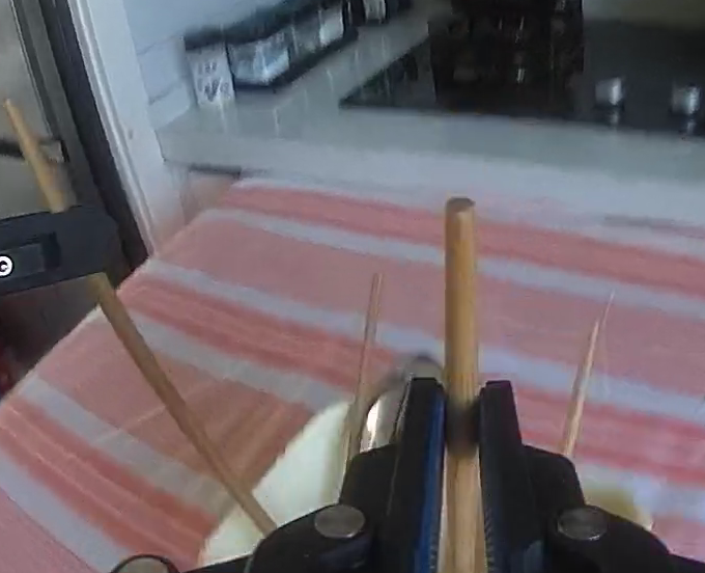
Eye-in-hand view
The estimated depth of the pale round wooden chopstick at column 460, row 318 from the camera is 131 mm.
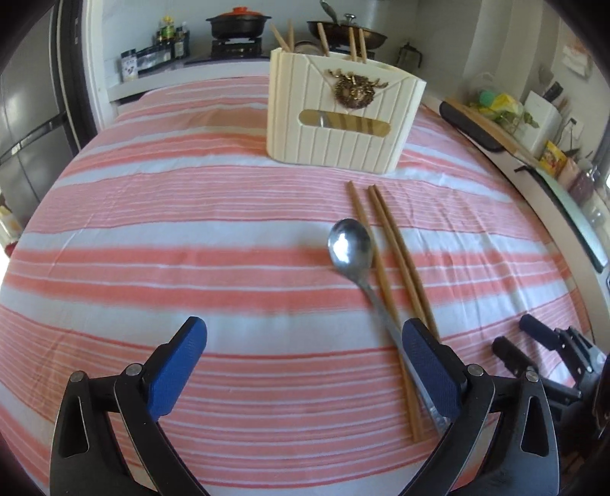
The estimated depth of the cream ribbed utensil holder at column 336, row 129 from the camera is 217 mm.
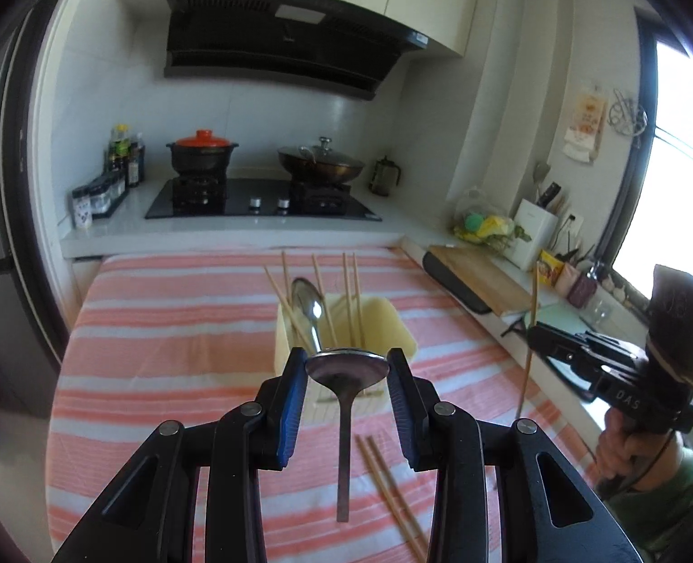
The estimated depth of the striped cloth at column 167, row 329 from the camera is 403 mm.
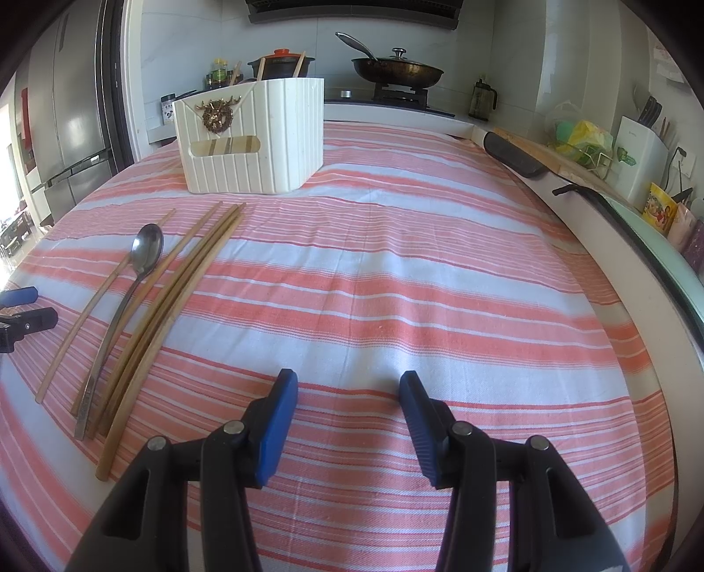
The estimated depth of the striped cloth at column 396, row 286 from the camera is 171 mm.
